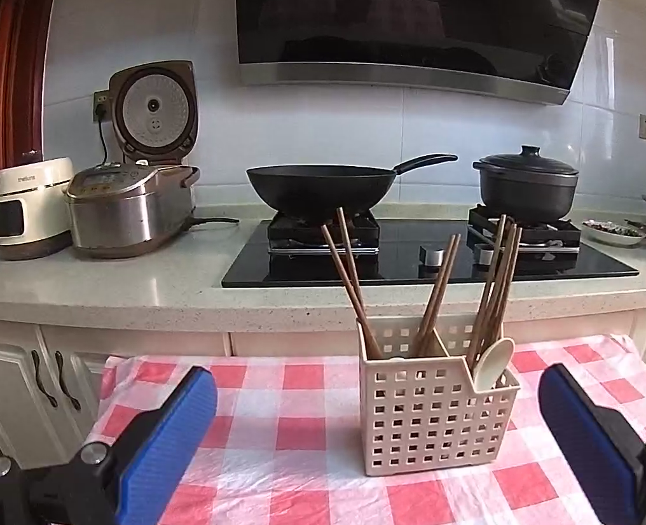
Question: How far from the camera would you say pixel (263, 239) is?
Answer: 0.847 metres

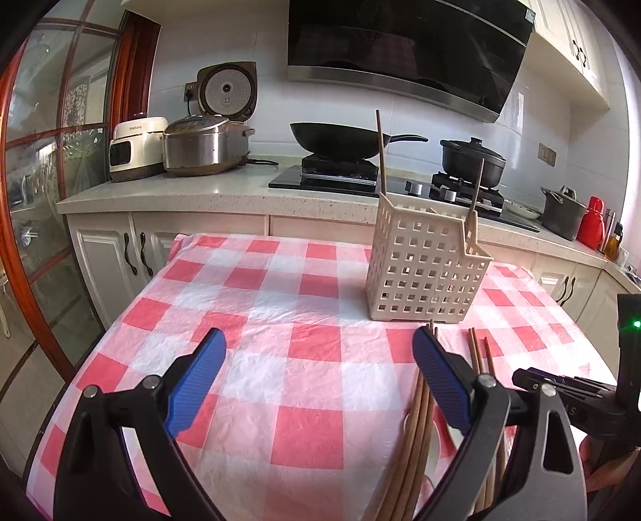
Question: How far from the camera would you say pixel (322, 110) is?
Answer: 0.882 metres

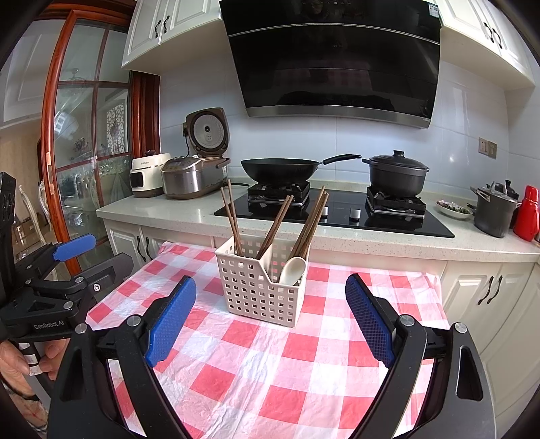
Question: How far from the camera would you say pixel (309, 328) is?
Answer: 0.358 metres

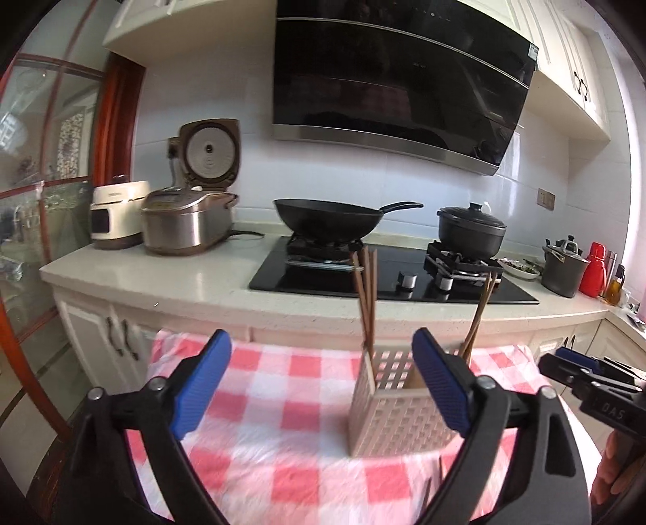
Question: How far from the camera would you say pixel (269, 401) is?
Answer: 0.343 metres

